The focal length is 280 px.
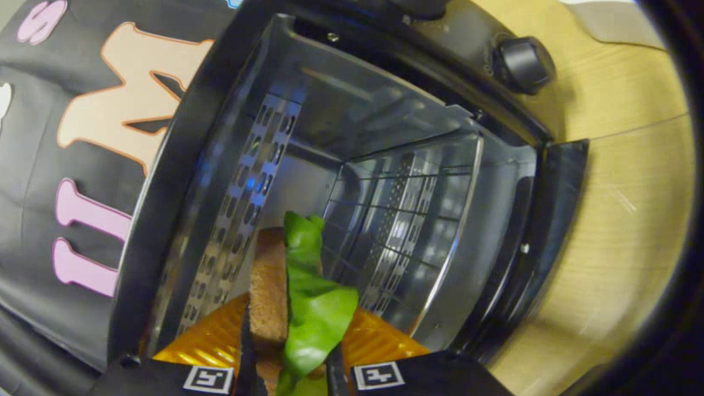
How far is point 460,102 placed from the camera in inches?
4.97

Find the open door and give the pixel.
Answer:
[550, 222]

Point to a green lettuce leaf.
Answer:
[315,307]

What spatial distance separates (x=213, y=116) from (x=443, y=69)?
10.1cm

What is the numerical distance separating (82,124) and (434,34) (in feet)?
1.785

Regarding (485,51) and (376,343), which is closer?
(376,343)

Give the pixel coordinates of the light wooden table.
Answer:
(628, 204)

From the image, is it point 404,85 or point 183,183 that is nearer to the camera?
point 183,183

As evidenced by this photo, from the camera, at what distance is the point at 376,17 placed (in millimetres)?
92

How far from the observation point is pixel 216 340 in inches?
3.17

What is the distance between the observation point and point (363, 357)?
0.080 m

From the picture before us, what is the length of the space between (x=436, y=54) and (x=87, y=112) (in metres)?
0.541

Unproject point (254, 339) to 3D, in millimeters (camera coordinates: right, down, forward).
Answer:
(-32, 60, 86)

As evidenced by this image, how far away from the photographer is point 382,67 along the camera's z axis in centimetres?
12.0

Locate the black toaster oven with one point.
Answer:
(336, 25)

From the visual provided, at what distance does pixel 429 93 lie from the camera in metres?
0.130

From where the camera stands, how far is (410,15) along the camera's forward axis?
0.098 meters

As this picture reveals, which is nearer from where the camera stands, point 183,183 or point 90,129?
point 183,183

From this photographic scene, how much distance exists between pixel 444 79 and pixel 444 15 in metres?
0.041

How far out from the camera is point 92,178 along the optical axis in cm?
32.6

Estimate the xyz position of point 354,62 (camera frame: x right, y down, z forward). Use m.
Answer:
(0.004, -0.072, 0.117)
